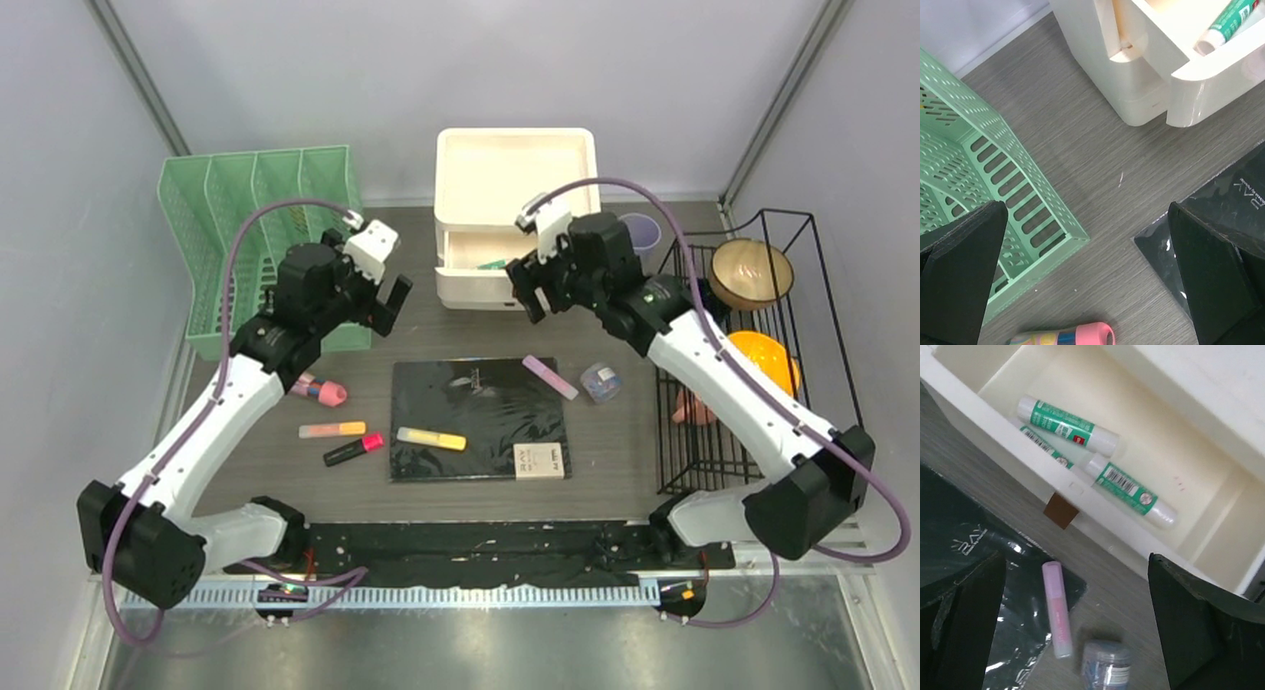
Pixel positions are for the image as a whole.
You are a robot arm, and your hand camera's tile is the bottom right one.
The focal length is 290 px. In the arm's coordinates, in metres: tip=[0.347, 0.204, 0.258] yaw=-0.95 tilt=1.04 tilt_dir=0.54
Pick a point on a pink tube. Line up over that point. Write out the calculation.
Pink tube: pixel (1058, 607)
Going straight down, the gripper lands at: (1053, 567)
Offset right in the image ≈ 0.007 m
Offset up in the image ≈ -0.049 m
Image right, in the arm's axes = (cos(yaw), sin(yaw)) = (cos(-0.95), sin(-0.95)) = (0.582, -0.813)
Image up, in the arm's axes = (-sin(yaw), cos(yaw)) = (0.813, 0.582)
Move = offset right · image right + offset up · image up = 0.007 · (0.582, -0.813) + (-0.049) · (0.813, 0.582) = (-0.036, -0.034) m
New position = tip + move = (0.347, 0.204) + (-0.036, -0.034) = (0.311, 0.170) m
Length of the move = √((-0.036)² + (-0.034)²) = 0.050 m
Lined up already (within 0.02 m)? 0.050 ≥ 0.02, so no
